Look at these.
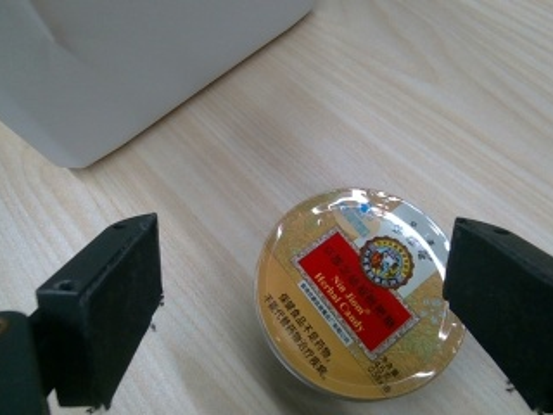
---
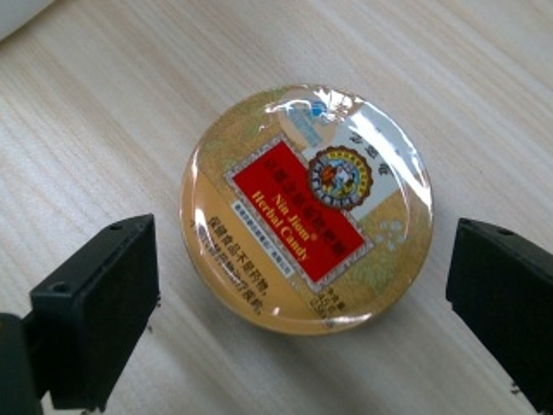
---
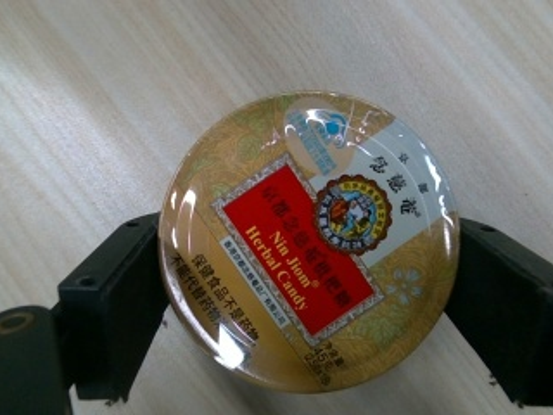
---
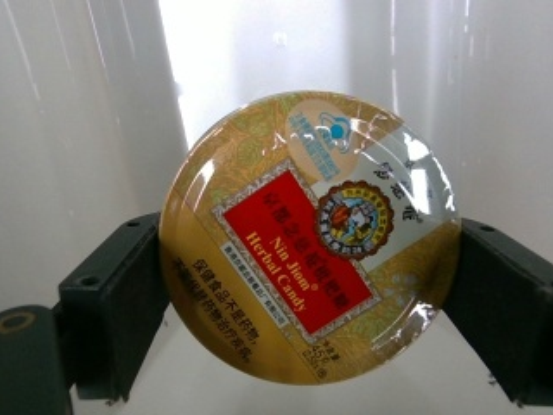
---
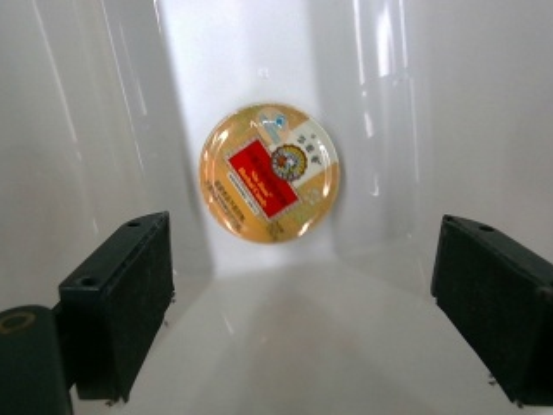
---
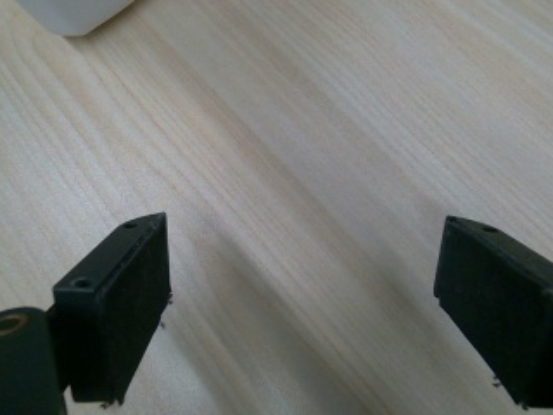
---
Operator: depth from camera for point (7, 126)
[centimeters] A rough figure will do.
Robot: Estimated at 14 cm.
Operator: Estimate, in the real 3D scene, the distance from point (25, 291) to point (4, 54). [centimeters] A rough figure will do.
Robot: Best guess: 9 cm.
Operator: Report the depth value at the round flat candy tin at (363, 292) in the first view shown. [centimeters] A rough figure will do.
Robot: Roughly 12 cm.
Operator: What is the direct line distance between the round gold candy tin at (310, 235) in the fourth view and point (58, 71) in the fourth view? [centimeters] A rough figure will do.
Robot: 15 cm or so.
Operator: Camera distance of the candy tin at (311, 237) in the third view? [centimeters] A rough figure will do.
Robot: 8 cm.
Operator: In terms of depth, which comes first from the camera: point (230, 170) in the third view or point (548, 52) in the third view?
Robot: Point (230, 170) in the third view is nearer.
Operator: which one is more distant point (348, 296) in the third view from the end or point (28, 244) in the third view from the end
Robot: Point (28, 244) in the third view from the end, I'd say.
